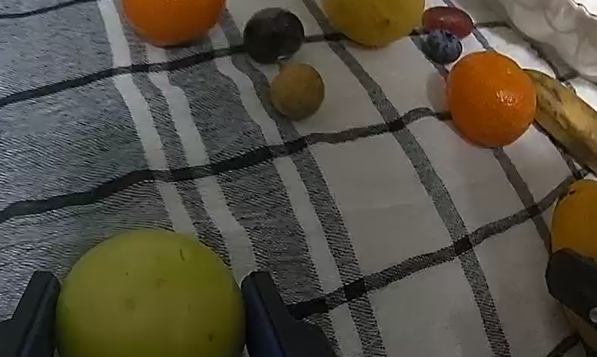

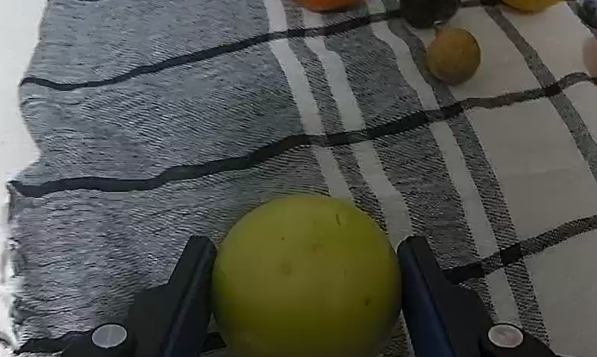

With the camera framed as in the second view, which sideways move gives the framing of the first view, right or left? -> right
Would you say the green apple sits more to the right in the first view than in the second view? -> no
